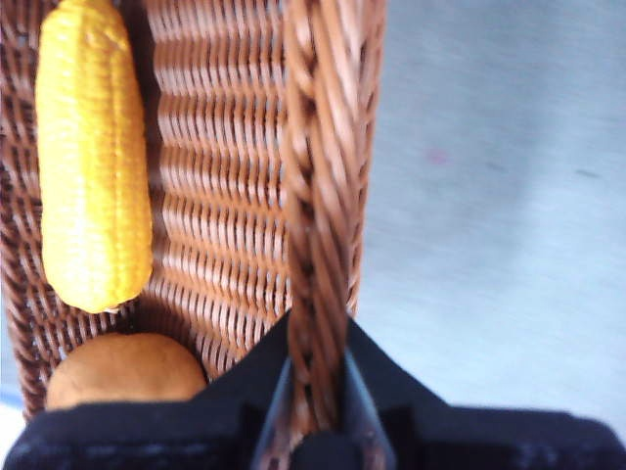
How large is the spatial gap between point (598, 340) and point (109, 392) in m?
0.285

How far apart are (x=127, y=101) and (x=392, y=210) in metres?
0.179

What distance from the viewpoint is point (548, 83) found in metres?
0.271

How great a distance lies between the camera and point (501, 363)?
11.87 inches

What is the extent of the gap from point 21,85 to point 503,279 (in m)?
0.291

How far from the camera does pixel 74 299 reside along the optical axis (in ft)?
0.631

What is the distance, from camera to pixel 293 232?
0.324ft

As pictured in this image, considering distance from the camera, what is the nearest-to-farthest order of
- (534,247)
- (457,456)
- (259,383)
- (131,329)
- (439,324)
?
(457,456) → (259,383) → (131,329) → (534,247) → (439,324)

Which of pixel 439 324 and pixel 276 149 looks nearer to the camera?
pixel 276 149

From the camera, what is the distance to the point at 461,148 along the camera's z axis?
0.945 ft

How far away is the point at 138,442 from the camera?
0.053 meters

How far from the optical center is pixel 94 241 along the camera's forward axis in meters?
0.188

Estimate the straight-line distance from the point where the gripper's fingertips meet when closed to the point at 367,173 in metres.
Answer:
0.048

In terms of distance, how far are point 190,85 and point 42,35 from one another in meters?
0.062

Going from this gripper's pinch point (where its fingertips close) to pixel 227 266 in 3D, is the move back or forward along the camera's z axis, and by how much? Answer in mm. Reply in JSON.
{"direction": "forward", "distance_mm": 57}

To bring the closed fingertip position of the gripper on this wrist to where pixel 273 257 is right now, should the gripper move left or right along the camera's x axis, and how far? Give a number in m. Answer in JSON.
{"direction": "left", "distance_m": 0.019}

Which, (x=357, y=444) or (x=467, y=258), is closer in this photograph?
(x=357, y=444)

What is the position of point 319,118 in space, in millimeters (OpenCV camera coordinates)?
(0, -24, 91)

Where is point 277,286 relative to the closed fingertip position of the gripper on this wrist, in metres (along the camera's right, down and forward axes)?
(-0.018, -0.004, 0.045)

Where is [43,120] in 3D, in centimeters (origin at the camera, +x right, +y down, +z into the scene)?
(-11.4, -4.7, 18.3)

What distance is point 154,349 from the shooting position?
0.688 feet

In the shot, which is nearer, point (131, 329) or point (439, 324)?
point (131, 329)

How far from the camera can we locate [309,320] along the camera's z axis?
0.101 m

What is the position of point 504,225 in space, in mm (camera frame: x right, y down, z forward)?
(120, -5, 289)

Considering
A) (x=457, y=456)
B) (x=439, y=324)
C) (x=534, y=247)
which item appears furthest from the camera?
(x=439, y=324)

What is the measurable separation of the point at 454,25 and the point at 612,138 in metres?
0.118

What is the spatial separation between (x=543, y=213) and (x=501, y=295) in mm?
59
